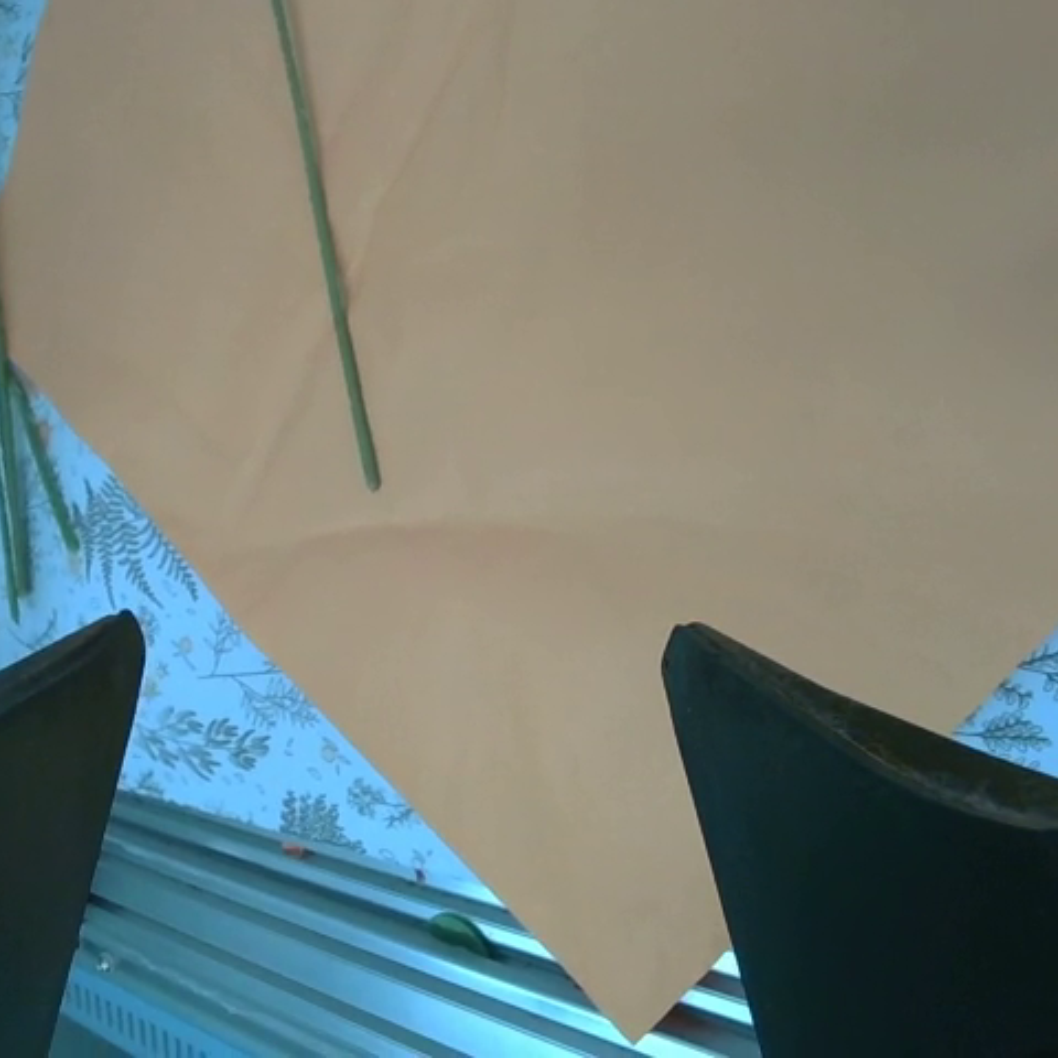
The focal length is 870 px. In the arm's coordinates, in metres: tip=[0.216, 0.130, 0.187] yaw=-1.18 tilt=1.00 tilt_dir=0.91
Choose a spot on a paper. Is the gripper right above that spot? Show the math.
Paper: pixel (730, 298)
Where the gripper would land: (728, 562)
Offset right in the picture: about -0.001 m
Offset up in the picture: about 0.087 m
Picture right, in the arm's axes = (cos(yaw), sin(yaw)) = (cos(-1.18), sin(-1.18)) = (0.381, -0.925)
Picture up, in the arm's axes = (-sin(yaw), cos(yaw)) = (0.925, 0.381)
Move = offset right * picture right + offset up * picture up = -0.001 * (0.381, -0.925) + 0.087 * (0.925, 0.381) = (0.080, 0.034) m
New position = tip + move = (0.216, 0.130) + (0.080, 0.034) = (0.296, 0.164) m
Length of the move = sqrt(0.080^2 + 0.034^2) = 0.087 m
Lined up (within 0.02 m)? 0.087 >= 0.02, so no
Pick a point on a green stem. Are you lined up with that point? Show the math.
Green stem: pixel (314, 166)
Where the gripper would land: (728, 562)
Offset right in the picture: about -0.180 m
Offset up in the picture: about 0.165 m
Picture right, in the arm's axes = (cos(yaw), sin(yaw)) = (cos(-1.18), sin(-1.18)) = (0.381, -0.925)
Picture up, in the arm's axes = (-sin(yaw), cos(yaw)) = (0.925, 0.381)
Move = offset right * picture right + offset up * picture up = -0.180 * (0.381, -0.925) + 0.165 * (0.925, 0.381) = (0.084, 0.229) m
New position = tip + move = (0.216, 0.130) + (0.084, 0.229) = (0.300, 0.359) m
Length of the move = sqrt(0.084^2 + 0.229^2) = 0.244 m
Lined up (within 0.02 m)? 0.244 >= 0.02, so no
